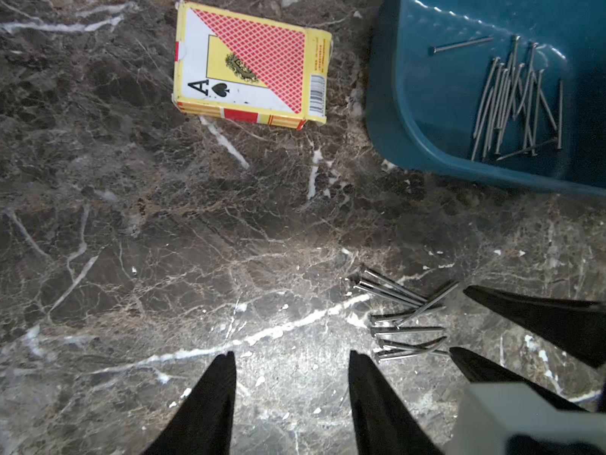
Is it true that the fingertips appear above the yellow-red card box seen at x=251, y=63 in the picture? No
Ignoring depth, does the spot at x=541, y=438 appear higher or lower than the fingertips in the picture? Lower
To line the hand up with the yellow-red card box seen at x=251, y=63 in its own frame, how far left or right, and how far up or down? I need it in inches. Left by 1.2 inches; up by 3.9 inches
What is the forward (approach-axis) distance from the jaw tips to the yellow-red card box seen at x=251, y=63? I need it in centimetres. 14.7 centimetres
